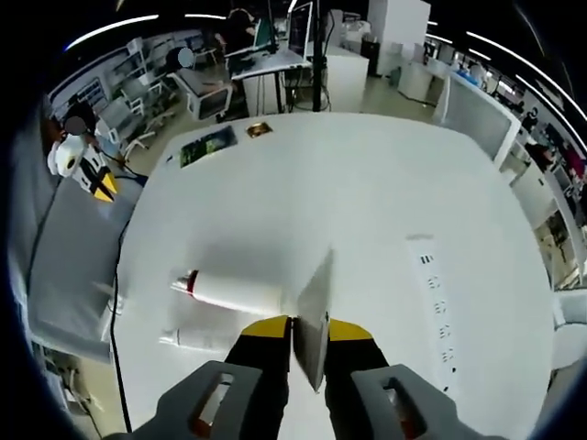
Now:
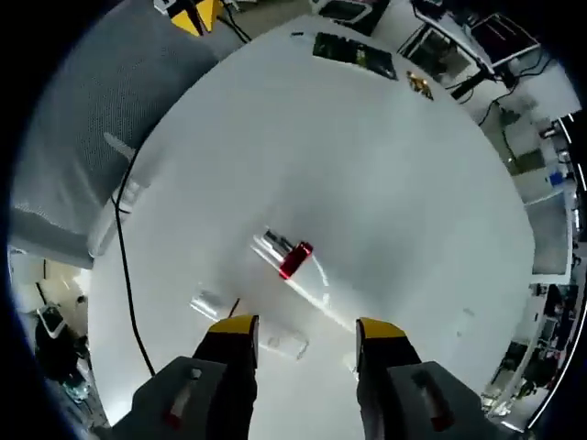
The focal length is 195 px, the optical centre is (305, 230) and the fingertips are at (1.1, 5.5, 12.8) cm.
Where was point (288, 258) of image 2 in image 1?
[188, 284]
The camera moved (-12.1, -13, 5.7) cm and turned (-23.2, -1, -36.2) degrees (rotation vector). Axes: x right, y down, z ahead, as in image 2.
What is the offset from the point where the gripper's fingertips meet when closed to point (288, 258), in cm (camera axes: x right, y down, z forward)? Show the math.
Match in image 1: (188, 284)
Lens distortion: large, but it mostly cancels out here
Corrected for the turn = (188, 284) rotated by (23.2, 1, 36.2) degrees = (202, 127)
Parallax in y = 127 - 258 = -131 px
Pixels from centre = 127 - 230 = -103 px
Depth = (focal length * move down - pixels from centre * move ahead) / parallax = (195 * (-13) - (-103) * 5.7) / (-131) = (-2535 - (-587.1)) / (-131) = -1947.9 / (-131) = 14.9 cm
Right of the camera = (x - centre x) * depth / focal length = (288 - 305) * 14.9 / 195 = -1.3 cm
Down from the camera = (y - centre y) * depth / focal length = (258 - 230) * 14.9 / 195 = 2.1 cm
Offset = (right, down, depth) - fingertips = (-1.3, 2.1, 14.9) - (1.1, 5.5, 12.8) = (-2.4, -3.4, 2.1) cm
Between the fingers? no
